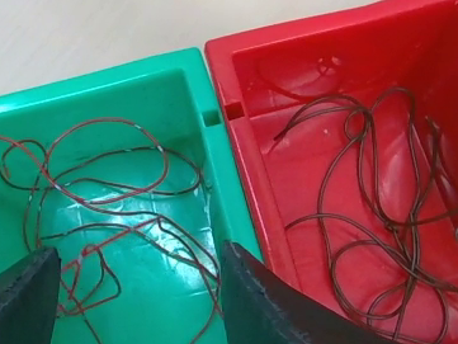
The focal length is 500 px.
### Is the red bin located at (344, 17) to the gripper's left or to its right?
Right, as far as I can tell.

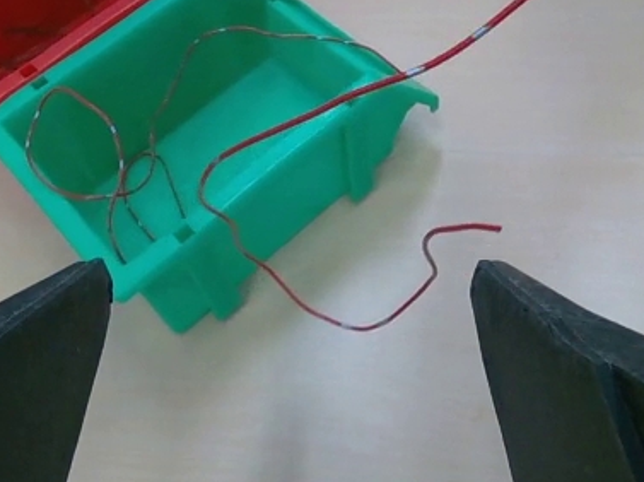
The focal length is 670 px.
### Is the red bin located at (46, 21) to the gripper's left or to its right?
Left, as far as I can tell.

